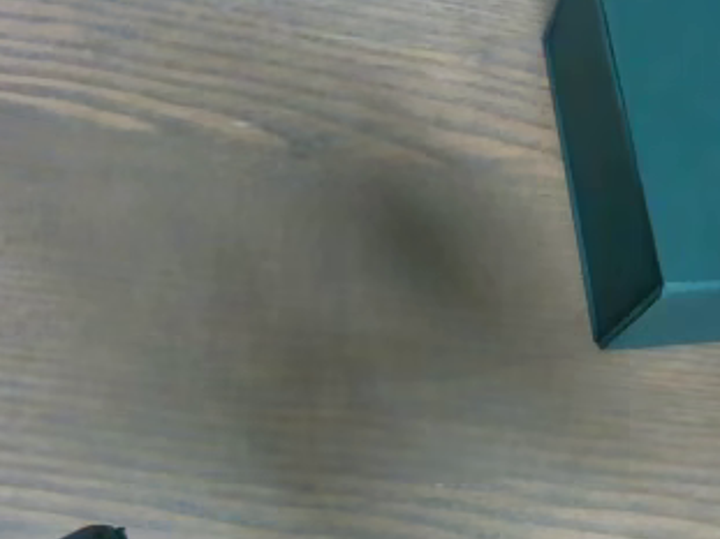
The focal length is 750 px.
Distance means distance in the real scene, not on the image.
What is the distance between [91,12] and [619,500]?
0.348m

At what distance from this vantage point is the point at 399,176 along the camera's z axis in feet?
1.239

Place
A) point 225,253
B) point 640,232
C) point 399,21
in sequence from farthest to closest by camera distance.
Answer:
point 399,21 → point 225,253 → point 640,232

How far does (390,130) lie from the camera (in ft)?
1.271

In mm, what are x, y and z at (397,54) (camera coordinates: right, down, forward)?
(21, -113, 406)

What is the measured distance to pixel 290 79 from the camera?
0.397 metres

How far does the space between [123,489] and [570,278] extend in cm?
21.6

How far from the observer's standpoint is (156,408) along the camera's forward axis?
33.2 cm

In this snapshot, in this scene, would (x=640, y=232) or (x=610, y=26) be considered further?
(x=610, y=26)

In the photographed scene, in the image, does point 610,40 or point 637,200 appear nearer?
point 637,200

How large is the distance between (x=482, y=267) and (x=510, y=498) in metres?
0.110

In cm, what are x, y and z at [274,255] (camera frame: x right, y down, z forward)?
(-3.7, -0.6, 35.9)

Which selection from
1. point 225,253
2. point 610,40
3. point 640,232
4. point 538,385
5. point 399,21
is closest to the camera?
point 640,232

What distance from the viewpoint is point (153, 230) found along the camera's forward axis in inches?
14.31

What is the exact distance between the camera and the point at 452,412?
1.089 ft

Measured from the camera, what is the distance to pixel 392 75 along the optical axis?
15.78 inches

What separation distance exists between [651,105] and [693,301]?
84mm

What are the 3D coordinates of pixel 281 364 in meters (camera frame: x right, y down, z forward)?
(-0.033, 0.042, 0.340)

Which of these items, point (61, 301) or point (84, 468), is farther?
point (61, 301)

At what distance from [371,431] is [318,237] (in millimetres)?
95

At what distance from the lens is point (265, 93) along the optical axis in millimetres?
393

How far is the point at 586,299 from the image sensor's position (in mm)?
354
